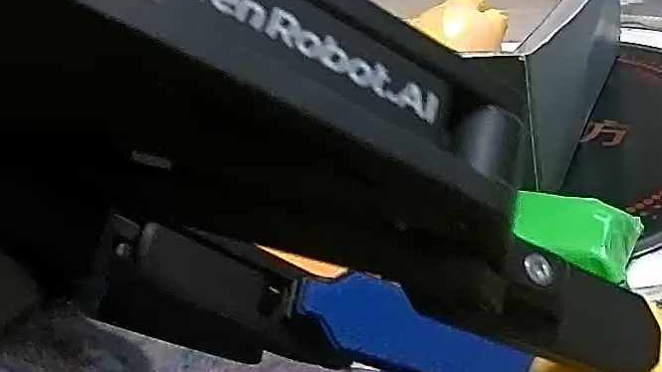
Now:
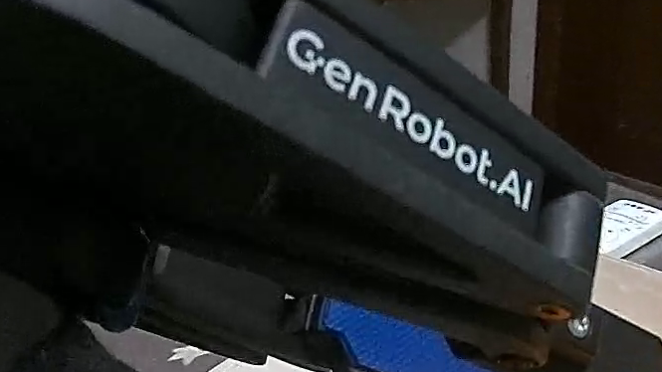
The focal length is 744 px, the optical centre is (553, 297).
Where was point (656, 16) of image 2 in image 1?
out of view
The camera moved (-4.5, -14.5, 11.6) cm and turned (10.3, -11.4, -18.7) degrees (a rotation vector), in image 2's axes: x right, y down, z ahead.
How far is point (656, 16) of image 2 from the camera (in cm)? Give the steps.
Match in image 1: out of view, so can't triangulate
Depth by eye: about 228.7 cm
